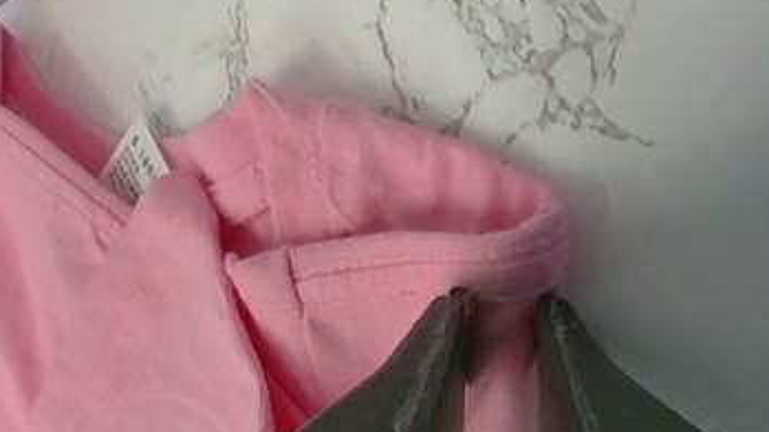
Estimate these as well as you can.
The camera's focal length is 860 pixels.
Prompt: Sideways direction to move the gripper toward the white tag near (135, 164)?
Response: left

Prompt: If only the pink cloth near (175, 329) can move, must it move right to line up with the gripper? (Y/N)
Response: Y

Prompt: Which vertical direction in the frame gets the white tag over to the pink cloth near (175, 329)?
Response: down

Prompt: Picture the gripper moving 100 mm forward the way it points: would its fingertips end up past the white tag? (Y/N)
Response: Y

